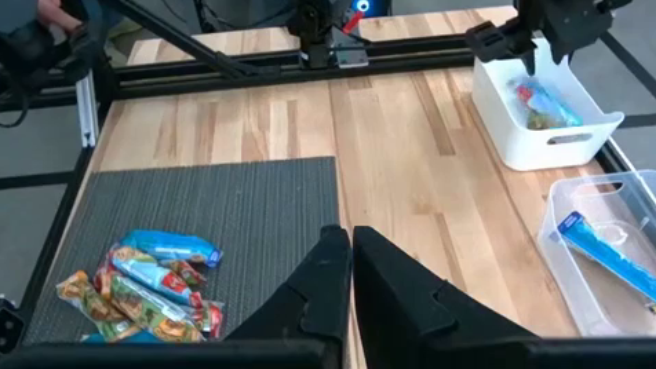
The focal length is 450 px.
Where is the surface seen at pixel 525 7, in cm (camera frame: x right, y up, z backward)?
(22.8, 20.4, -51.6)

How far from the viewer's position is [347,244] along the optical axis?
9.5cm

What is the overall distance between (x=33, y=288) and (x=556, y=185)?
2.018ft

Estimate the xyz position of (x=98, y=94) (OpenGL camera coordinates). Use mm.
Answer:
(-384, 151, -734)

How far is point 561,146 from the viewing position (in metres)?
0.583

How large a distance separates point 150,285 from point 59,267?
15.0cm

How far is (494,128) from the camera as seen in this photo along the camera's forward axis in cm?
63.8

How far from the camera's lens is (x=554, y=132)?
1.837 ft

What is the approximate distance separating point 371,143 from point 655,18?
2497 millimetres

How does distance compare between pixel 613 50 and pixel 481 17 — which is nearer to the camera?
pixel 481 17

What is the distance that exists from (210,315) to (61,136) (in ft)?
6.160

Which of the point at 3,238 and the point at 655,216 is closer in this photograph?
the point at 655,216

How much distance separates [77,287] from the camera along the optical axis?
50.2cm

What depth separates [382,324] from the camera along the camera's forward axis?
8.1 centimetres

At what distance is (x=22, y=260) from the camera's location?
1540mm

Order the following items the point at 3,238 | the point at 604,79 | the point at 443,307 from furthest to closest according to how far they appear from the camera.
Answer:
the point at 604,79, the point at 3,238, the point at 443,307

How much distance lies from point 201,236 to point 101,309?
0.143 meters

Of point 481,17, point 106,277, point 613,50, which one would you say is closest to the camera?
point 106,277

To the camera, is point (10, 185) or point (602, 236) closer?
point (602, 236)

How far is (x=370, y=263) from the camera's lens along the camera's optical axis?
0.086 m

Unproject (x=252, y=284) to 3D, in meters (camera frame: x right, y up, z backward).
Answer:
(-0.087, -0.115, -0.519)

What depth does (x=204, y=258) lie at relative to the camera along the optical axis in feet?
1.717

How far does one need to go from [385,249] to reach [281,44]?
2.642 feet
